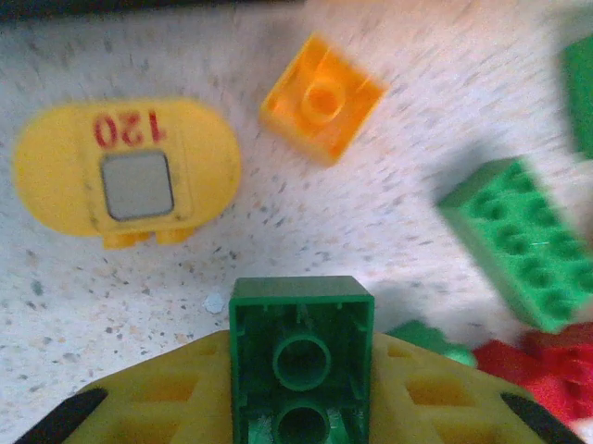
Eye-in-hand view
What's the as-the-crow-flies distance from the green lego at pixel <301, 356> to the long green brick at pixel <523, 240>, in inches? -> 3.9 inches
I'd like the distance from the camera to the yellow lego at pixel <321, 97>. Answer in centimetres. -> 12.1 centimetres
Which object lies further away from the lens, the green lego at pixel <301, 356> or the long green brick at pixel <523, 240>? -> the long green brick
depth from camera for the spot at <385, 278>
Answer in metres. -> 0.148 metres
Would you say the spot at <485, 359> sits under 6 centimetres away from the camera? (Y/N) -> N
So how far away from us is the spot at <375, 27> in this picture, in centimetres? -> 14.2 centimetres
